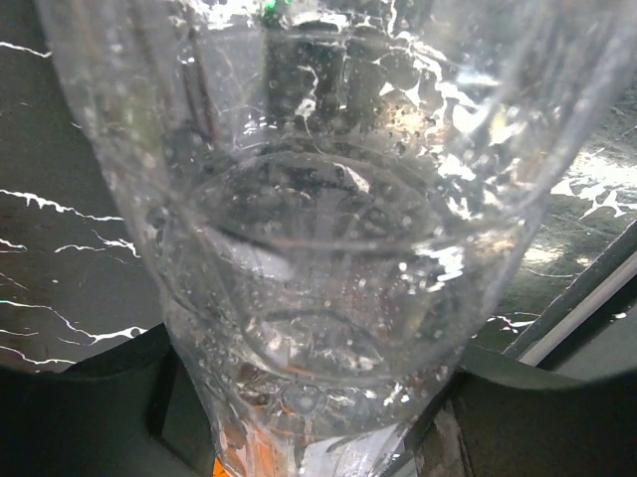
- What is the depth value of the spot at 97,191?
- 137 mm
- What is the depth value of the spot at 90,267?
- 161 mm
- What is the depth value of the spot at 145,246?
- 155 mm
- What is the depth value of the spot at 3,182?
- 133 mm
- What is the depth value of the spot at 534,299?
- 194 mm
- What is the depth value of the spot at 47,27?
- 104 mm
